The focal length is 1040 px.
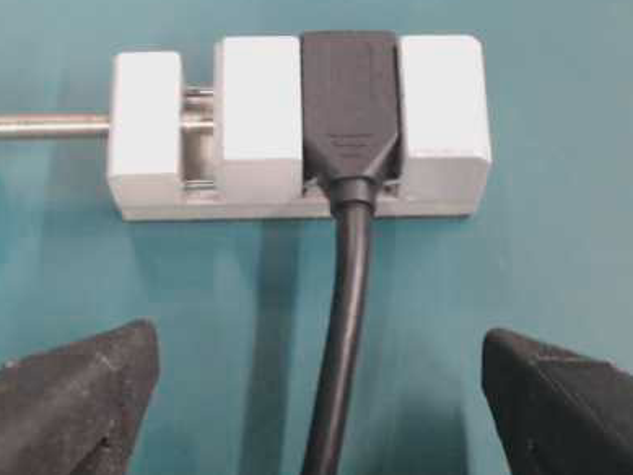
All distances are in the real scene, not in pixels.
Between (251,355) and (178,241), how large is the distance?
26mm

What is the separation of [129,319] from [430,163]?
6.0 centimetres

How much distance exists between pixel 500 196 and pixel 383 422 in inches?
1.96

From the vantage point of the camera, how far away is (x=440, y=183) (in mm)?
180

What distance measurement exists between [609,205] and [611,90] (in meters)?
0.026

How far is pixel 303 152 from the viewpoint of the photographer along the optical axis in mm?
176

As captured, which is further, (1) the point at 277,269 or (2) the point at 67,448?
(1) the point at 277,269

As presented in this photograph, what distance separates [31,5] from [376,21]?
0.071m

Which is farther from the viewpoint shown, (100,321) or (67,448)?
(100,321)

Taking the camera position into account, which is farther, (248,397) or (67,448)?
(248,397)

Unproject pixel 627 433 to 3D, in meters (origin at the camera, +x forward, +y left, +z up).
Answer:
(0.102, -0.031, -0.019)

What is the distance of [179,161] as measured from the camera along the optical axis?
0.576ft

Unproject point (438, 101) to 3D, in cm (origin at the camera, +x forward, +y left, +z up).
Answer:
(17.7, -2.1, 2.3)

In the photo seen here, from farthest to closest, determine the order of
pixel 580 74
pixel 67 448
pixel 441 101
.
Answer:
pixel 580 74 → pixel 441 101 → pixel 67 448

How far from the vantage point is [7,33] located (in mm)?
210

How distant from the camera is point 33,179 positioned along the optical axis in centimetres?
19.5

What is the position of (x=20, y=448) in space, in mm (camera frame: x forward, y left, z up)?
(96, 28, -20)

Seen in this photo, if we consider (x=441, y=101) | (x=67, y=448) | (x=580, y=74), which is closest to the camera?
(x=67, y=448)

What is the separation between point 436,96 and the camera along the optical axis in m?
0.177

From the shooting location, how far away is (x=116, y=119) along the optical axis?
0.177 m

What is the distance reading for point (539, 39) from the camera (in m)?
0.213

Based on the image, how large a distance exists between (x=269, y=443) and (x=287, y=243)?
3.8 cm

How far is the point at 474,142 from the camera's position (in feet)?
0.570
